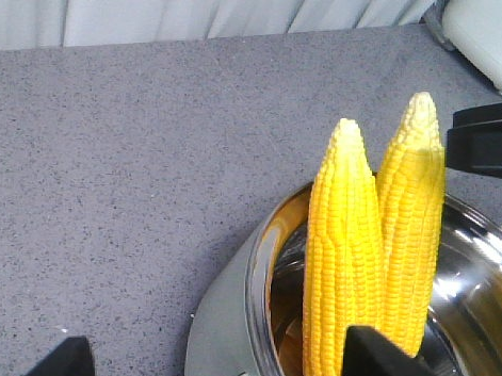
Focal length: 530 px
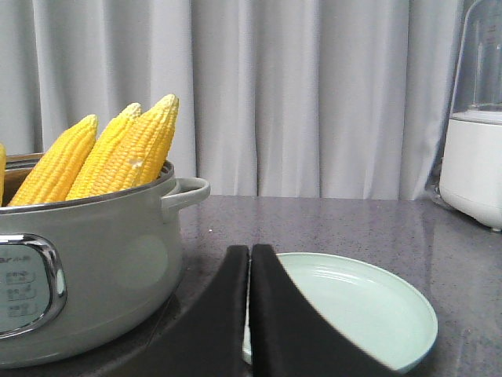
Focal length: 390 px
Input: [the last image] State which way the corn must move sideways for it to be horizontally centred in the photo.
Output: Right
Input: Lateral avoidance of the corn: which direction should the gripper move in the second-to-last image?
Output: Left
